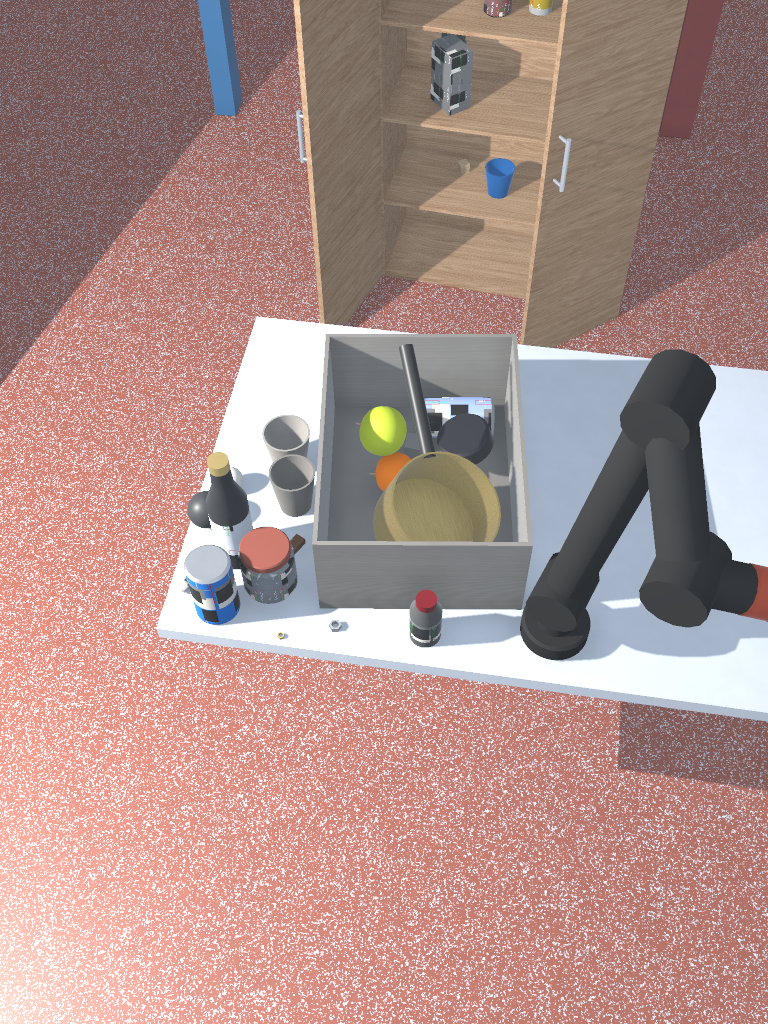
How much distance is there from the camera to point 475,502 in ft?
5.466

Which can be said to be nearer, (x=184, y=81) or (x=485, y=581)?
(x=485, y=581)

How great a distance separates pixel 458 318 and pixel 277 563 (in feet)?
5.595

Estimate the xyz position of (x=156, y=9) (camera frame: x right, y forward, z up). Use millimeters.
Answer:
(-847, 4060, 1872)

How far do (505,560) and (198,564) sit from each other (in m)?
0.428

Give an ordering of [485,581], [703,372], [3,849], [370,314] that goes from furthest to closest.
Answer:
1. [370,314]
2. [3,849]
3. [485,581]
4. [703,372]

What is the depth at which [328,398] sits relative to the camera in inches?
66.74

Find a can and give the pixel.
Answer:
[466,437]

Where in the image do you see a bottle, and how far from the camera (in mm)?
(227,507), 1543 mm

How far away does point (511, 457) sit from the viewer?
171.7 cm

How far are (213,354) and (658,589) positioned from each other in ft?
6.861

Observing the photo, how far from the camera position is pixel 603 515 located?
1.286 meters

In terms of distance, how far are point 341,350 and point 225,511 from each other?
357mm

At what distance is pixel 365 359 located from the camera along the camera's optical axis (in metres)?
1.754

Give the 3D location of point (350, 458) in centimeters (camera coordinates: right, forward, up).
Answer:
(-5.5, 178.4, 8.8)

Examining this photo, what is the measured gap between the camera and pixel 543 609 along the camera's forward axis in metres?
1.485

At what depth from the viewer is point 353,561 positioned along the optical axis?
4.977 feet

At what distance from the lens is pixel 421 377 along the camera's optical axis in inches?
70.33

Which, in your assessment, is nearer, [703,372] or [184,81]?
[703,372]
